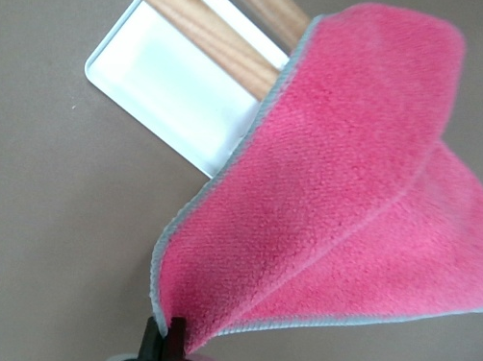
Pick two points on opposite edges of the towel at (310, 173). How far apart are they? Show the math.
Actual size ≈ 12.9 cm
Edge pixels: (294, 52), (332, 325)
Size in the image = √((332 - 294)² + (325 - 52)²) = 276 px
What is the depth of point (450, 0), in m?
0.293
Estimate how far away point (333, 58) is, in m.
0.165
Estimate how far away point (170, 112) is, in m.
0.266
